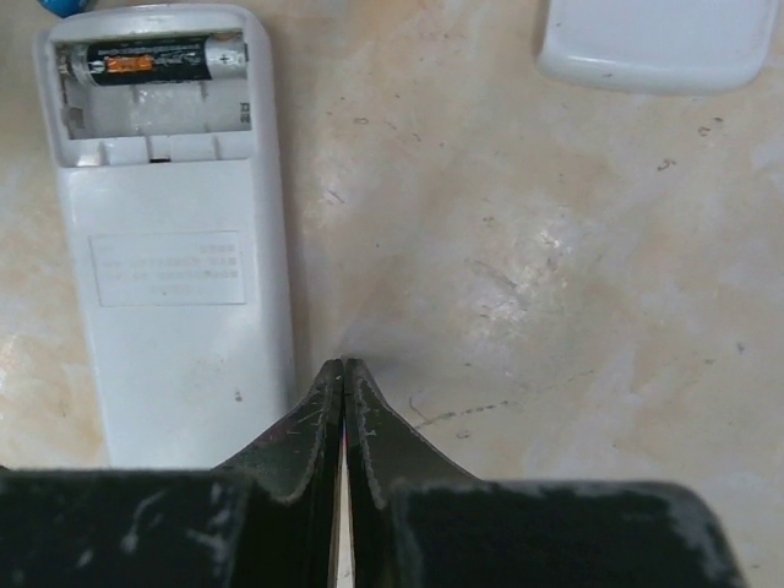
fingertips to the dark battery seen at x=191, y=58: 87 millimeters
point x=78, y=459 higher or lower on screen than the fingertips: lower
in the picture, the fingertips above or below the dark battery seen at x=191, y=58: below
